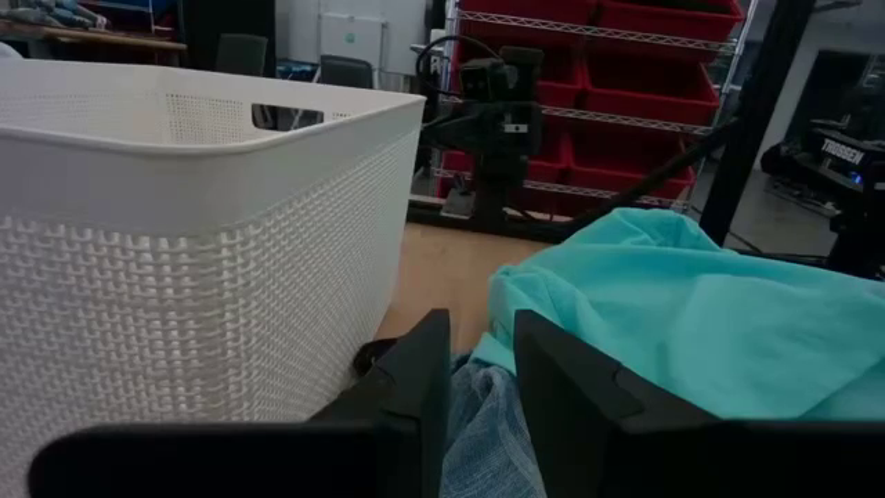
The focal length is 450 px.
Prompt: What's the tool-frame vertical offset between the gripper's line and the white bin @ (201, 228) (metres)? Roughly is fine.
Response: 0.02m up

Prompt: Where's the white bin @ (201, 228) relative to the claw, left or right?
Response: left

Prompt: What's the depth to the white bin @ (201, 228) (metres)? Roughly is fine.
Response: 0.11m

